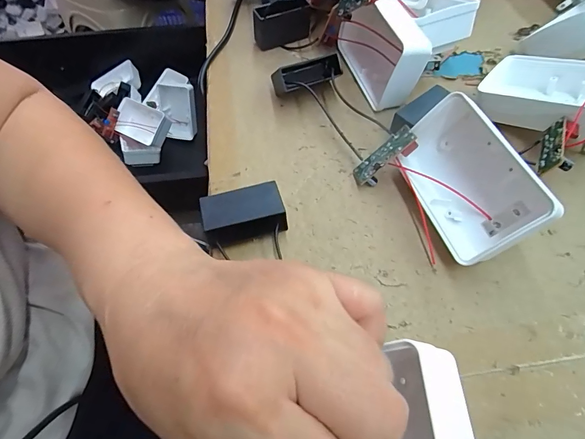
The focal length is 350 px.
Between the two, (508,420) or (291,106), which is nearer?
(508,420)

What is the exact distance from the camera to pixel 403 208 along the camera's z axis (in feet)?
0.753

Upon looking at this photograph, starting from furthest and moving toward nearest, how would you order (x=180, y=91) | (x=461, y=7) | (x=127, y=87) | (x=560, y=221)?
(x=127, y=87)
(x=180, y=91)
(x=461, y=7)
(x=560, y=221)

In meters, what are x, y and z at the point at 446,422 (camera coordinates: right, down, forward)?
(0.054, 0.071, 0.124)

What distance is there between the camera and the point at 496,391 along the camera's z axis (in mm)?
176

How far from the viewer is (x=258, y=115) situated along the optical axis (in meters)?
0.275

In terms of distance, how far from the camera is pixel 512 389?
0.176m

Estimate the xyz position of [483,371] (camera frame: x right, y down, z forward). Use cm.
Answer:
(9.8, 7.8, 18.0)

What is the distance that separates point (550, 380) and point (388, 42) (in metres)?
0.235

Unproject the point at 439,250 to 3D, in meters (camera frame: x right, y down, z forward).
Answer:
(0.089, 0.019, 0.212)

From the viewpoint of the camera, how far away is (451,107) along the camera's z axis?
0.699ft

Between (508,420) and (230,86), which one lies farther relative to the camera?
(230,86)

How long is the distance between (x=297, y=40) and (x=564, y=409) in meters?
0.322

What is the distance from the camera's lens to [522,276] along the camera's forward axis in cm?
20.5

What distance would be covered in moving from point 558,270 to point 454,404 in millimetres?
129

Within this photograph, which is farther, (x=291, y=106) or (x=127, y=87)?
(x=127, y=87)

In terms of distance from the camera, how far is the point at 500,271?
0.674 feet

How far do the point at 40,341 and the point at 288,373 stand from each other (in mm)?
248

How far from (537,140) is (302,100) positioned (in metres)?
0.169

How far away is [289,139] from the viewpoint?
26.0 centimetres

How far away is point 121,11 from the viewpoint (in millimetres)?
949

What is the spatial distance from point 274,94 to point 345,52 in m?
0.074

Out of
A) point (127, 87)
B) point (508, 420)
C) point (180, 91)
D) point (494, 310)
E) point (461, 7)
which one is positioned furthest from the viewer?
point (127, 87)
